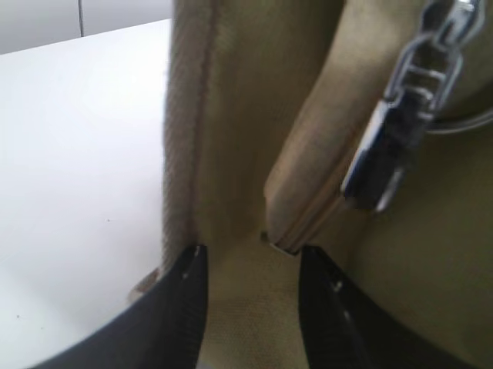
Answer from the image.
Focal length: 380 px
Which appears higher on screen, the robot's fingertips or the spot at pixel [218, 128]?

the spot at pixel [218, 128]

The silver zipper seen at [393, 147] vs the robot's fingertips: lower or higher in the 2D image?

higher

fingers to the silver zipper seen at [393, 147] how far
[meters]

0.062 m

